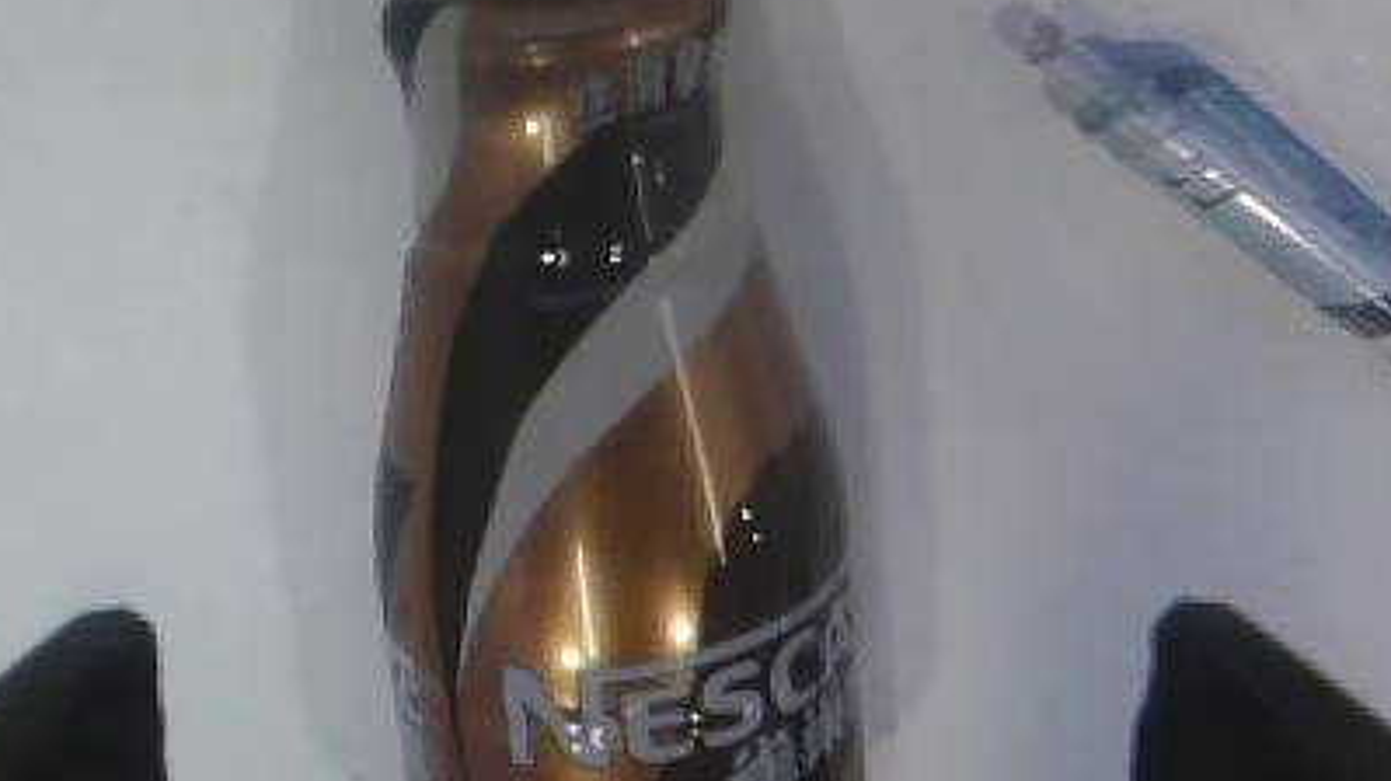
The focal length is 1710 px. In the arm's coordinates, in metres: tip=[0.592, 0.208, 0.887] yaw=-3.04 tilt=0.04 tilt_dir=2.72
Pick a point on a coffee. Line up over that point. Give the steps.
Coffee: at (611, 611)
Going straight down, the gripper lands at: (627, 358)
Error right in the picture ≈ -0.002 m
Error up in the picture ≈ -0.026 m
Picture right, in the arm's axes = (cos(yaw), sin(yaw)) = (cos(-3.04), sin(-3.04)) = (-0.995, -0.101)
Picture up, in the arm's axes = (-sin(yaw), cos(yaw)) = (0.101, -0.995)
Move = error right * picture right + error up * picture up = -0.002 * (-0.995, -0.101) + (-0.026) * (0.101, -0.995) = (-0.001, 0.026) m
New position = tip + move = (0.592, 0.208) + (-0.001, 0.026) = (0.591, 0.234) m
Distance to move = sqrt((-0.001)^2 + 0.026^2) = 0.026 m
Lined up already (within 0.02 m)? 0.026 >= 0.02, so no
